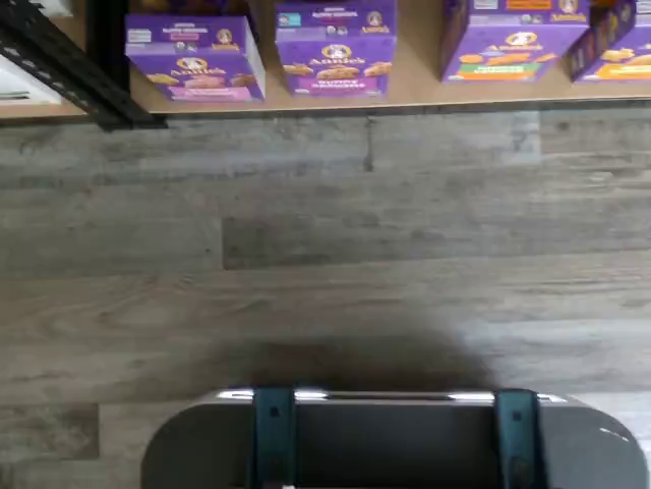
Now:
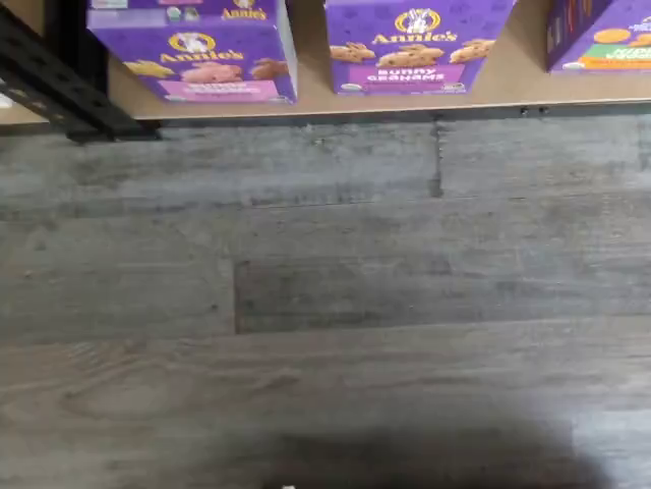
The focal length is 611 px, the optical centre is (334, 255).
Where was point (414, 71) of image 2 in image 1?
[343, 82]
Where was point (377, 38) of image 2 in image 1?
[313, 61]
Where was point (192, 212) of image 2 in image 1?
[191, 182]
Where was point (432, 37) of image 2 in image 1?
[348, 60]
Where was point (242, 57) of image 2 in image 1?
[225, 72]
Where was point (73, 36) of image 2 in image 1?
[108, 51]
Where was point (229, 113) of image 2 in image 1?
[217, 109]
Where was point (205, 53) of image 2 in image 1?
[200, 70]
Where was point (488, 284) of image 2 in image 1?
[405, 234]
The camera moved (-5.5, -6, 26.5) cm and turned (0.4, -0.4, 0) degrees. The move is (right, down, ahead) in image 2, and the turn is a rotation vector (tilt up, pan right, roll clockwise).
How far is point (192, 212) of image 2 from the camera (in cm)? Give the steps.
In image 1: (191, 182)
Lens distortion: small
Corrected for the turn = (191, 182) rotated by (-0.4, 0.4, 0) degrees = (196, 186)
Disparity in y = 186 - 212 = -26 px
Pixels from centre = 186 - 255 = -69 px
Depth = (focal length * move down - pixels from centre * move ahead) / disparity = (611 * (-6) - (-69) * 26.5) / (-26) = (-3666 - (-1828.5)) / (-26) = -1837.5 / (-26) = 70.7 cm
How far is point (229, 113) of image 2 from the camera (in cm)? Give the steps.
In image 1: (217, 109)
Lens distortion: small
Corrected for the turn = (217, 109) rotated by (-0.4, 0.4, 0) degrees = (222, 114)
Disparity in x = 222 - 229 = -7 px, too small to triangulate
Depth by eye: about 64.5 cm
